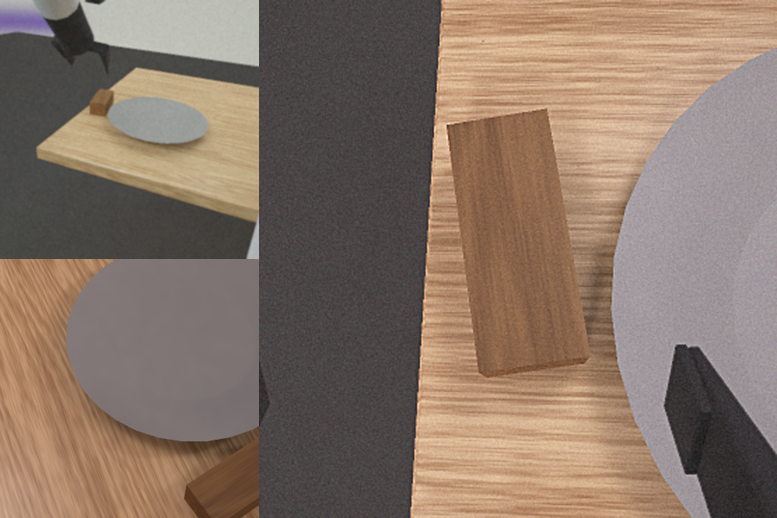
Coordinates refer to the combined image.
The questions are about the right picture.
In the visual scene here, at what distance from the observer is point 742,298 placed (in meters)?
0.259

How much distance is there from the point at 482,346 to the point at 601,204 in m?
0.091

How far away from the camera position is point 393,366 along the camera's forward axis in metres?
1.012

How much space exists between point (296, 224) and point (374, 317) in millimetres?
225

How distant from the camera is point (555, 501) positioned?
0.246 meters

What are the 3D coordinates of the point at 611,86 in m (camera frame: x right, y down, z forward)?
(0.044, -0.081, 0.290)

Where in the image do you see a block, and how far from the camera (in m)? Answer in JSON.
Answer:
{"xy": [515, 245], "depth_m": 0.235}

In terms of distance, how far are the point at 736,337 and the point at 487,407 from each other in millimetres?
107

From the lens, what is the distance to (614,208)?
0.902ft

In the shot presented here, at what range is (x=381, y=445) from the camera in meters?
0.982

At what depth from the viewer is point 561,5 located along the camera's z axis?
301mm

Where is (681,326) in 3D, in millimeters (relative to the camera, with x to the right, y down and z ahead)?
(66, 27, 249)

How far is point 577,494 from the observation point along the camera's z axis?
24.7 centimetres

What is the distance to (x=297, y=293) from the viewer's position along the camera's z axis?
104.9cm

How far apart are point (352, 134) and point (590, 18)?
894mm
